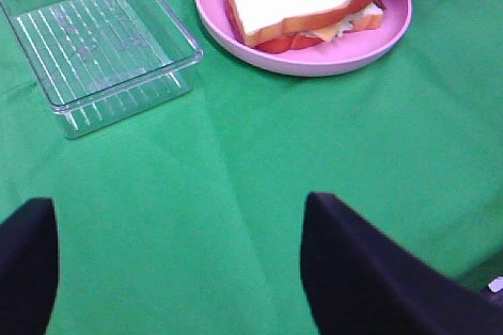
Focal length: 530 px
The axial distance from the jaws to the pink plate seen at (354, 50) is 38 cm.
The pink plate lies to the gripper's right.
